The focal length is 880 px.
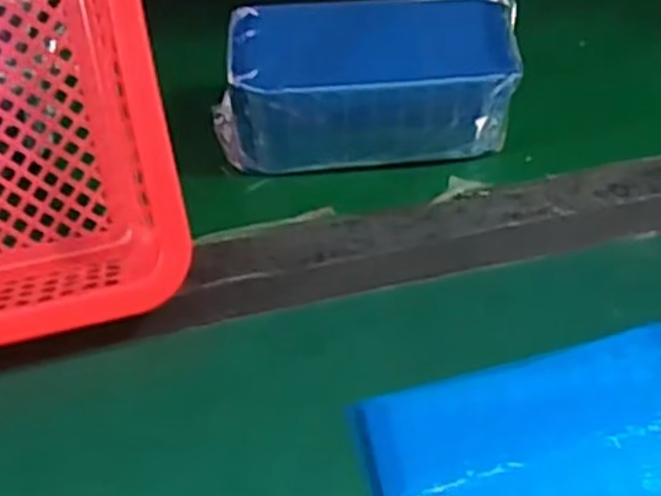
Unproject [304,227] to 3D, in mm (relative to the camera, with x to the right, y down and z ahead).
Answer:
(-11, -9, 378)

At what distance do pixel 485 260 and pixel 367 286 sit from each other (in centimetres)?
5.1

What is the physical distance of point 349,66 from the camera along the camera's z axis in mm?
369

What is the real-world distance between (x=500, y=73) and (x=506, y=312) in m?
0.099

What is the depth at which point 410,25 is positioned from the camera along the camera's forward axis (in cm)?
38.8

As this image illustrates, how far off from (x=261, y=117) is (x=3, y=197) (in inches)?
4.43

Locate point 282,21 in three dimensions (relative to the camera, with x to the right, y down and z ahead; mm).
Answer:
(-21, -100, 389)

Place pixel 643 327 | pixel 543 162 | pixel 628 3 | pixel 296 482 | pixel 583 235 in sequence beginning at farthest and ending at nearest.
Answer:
1. pixel 628 3
2. pixel 543 162
3. pixel 583 235
4. pixel 643 327
5. pixel 296 482

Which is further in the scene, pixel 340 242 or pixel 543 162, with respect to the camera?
pixel 543 162

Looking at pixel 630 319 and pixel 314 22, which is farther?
pixel 314 22

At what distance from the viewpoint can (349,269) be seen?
0.362 metres

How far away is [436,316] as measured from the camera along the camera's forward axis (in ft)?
1.133

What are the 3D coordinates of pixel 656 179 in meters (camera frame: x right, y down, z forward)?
(0.144, -0.030, 0.386)

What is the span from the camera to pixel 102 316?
31.7 centimetres

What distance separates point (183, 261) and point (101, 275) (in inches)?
1.58

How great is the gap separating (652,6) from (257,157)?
260 mm

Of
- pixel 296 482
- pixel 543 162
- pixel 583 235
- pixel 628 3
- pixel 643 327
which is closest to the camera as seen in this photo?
pixel 296 482

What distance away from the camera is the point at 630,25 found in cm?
47.7

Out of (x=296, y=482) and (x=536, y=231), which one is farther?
(x=536, y=231)

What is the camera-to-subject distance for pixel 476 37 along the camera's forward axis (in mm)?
380

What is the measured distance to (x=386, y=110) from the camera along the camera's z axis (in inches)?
14.64

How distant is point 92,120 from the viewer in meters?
0.373

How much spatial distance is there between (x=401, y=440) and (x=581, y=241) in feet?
0.405
